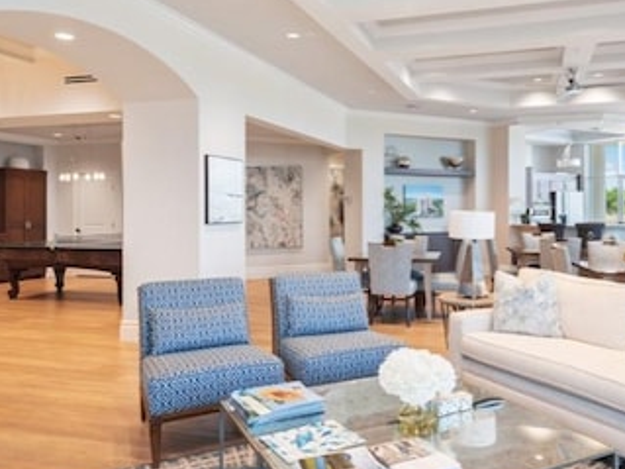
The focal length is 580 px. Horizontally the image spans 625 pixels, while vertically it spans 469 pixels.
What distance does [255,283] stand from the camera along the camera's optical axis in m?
10.5

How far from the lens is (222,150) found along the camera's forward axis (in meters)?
6.04

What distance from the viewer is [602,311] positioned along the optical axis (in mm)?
3501

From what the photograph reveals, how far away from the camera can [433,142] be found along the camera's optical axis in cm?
1156

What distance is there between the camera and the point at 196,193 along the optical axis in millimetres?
5720

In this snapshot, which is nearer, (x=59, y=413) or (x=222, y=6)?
(x=59, y=413)

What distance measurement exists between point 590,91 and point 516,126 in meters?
2.27

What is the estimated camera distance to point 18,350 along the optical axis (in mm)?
5801

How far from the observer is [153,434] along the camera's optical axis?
10.3ft

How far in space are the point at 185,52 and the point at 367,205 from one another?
17.3ft

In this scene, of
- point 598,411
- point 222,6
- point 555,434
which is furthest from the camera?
point 222,6

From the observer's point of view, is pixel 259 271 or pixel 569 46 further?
pixel 259 271

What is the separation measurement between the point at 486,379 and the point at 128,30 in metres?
3.74

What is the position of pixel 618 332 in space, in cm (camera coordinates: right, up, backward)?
(185, -59, -340)

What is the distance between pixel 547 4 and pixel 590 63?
2.26 m

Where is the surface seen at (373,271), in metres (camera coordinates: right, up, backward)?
(0.71, -0.41, -6.57)

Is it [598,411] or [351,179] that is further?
[351,179]

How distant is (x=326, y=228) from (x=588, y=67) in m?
5.93

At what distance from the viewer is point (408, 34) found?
5768mm

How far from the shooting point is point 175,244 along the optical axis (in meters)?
5.86

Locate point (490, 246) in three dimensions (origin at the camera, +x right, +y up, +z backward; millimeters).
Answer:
(2261, -139, -7178)

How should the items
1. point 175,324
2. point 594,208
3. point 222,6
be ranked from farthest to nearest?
point 594,208 → point 222,6 → point 175,324

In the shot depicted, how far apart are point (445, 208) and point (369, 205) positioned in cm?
223
